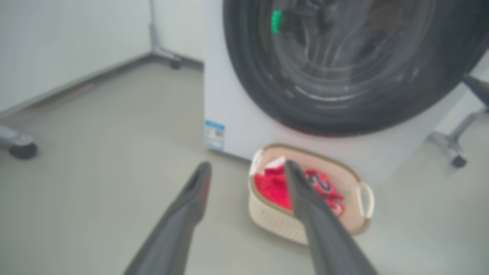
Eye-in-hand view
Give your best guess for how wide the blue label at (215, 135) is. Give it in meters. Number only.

0.067

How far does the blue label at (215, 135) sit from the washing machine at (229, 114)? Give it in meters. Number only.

0.100

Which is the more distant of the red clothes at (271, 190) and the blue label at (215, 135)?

blue label

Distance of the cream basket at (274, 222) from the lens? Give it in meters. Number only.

0.459

